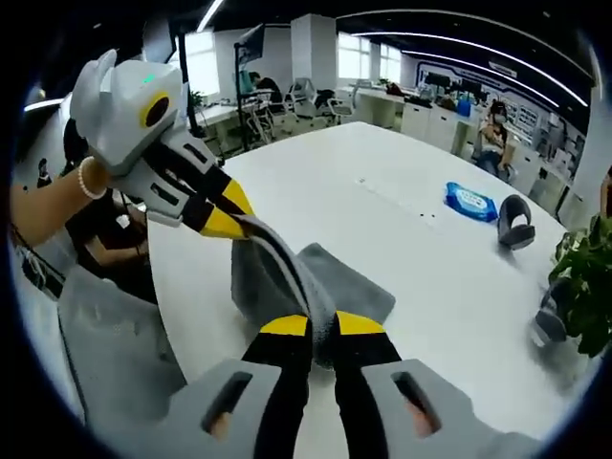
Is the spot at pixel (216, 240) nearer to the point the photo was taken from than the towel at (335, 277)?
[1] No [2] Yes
1
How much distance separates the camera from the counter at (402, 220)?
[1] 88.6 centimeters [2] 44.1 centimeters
2
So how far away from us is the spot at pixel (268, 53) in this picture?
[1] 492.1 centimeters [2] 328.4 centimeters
2
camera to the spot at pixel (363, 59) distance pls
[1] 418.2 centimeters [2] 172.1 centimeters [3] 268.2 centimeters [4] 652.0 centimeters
1
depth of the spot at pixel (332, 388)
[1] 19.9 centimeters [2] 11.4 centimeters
1
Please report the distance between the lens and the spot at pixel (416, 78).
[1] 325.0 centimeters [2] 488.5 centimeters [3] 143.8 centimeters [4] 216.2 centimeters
2
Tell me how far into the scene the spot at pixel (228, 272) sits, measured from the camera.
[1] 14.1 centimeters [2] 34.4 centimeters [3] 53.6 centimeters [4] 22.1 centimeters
2
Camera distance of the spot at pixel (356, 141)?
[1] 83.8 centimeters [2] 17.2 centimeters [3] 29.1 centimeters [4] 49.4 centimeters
1
